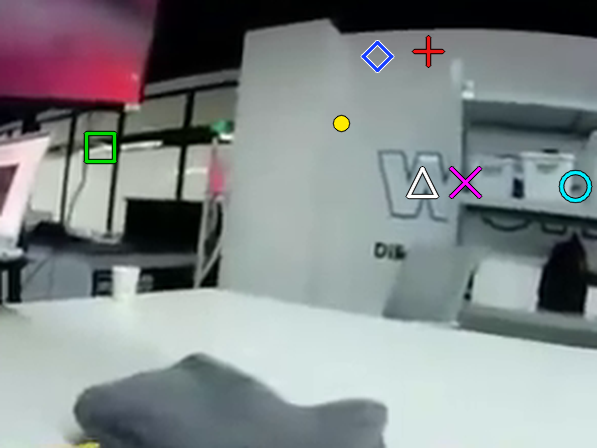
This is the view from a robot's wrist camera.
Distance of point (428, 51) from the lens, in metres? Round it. 2.9
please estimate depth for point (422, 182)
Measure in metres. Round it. 2.8
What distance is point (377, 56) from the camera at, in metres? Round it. 3.0
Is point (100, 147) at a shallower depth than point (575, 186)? No
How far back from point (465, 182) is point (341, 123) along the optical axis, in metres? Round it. 0.7
